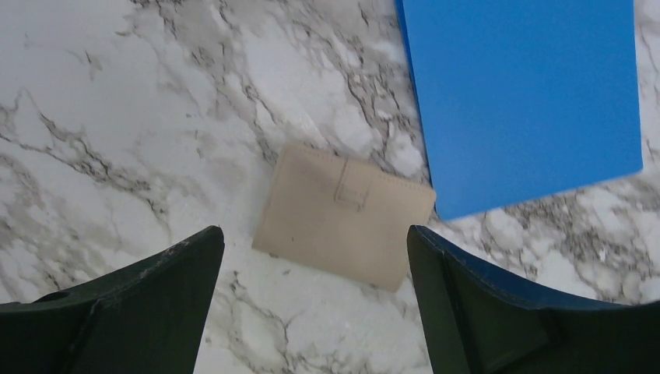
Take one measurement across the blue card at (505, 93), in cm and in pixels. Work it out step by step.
True span ≈ 15.9 cm
Edge pixels: (419, 110), (635, 68)
Apparent span = √((635 − 419)² + (110 − 68)²) = 220 px
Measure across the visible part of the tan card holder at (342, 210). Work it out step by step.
True span ≈ 7.5 cm
Edge pixels: (328, 271), (361, 162)
Apparent span = √((361 − 328)² + (271 − 162)²) = 114 px
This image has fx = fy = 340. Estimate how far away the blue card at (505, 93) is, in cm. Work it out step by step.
Depth = focal length × true span / apparent span = 340 × 15.9 / 220 = 24.6 cm
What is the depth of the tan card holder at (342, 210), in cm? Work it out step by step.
Depth = focal length × true span / apparent span = 340 × 7.5 / 114 = 22.4 cm
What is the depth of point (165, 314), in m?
0.095
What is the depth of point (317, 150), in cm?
21.3
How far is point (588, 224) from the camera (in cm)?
25.4
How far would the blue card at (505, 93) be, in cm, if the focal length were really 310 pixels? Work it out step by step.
Depth = focal length × true span / apparent span = 310 × 15.9 / 220 = 22.4 cm
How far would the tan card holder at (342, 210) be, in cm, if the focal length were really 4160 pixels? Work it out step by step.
Depth = focal length × true span / apparent span = 4160 × 7.5 / 114 = 273.7 cm
